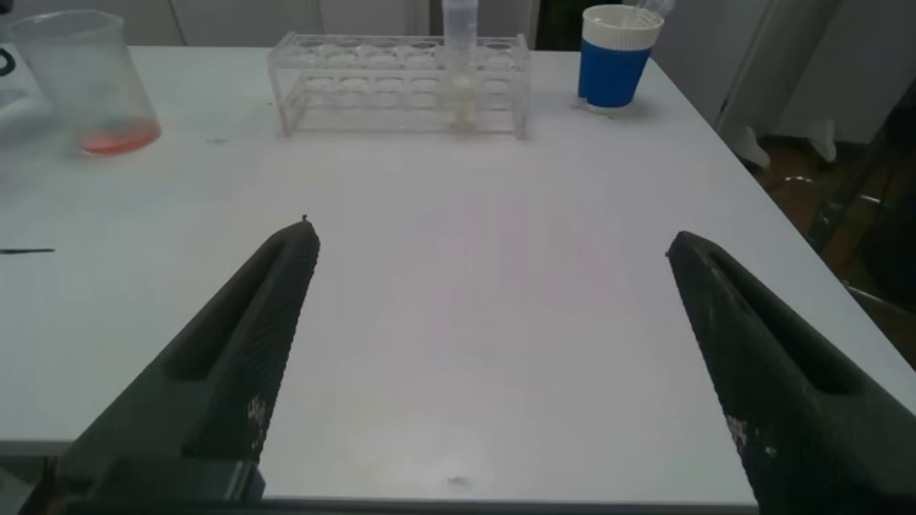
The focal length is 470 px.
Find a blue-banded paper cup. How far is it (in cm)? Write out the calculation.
Location: (621, 27)
Opposite edges: (581, 57), (646, 61)
Apparent size = √((646 − 581)² + (61 − 57)²) = 65 px
True size ≈ 6.2 cm
Depth = focal length × true size ÷ apparent size = 470 × 6.2 ÷ 65 = 44.8 cm
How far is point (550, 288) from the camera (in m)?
0.31
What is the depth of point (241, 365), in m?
0.08
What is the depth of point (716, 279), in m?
0.10
